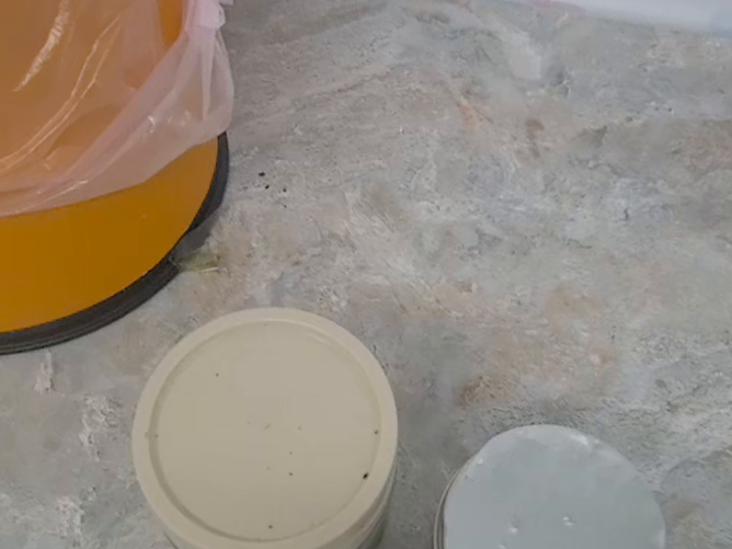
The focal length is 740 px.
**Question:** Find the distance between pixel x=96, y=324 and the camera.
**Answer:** 15.4 inches.

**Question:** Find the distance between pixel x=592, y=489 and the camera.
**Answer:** 10.5 inches.

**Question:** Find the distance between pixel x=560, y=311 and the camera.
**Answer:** 15.7 inches.

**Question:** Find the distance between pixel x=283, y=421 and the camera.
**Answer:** 8.6 inches.

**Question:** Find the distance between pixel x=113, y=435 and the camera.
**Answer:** 14.0 inches.

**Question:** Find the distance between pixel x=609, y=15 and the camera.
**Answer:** 22.1 inches.

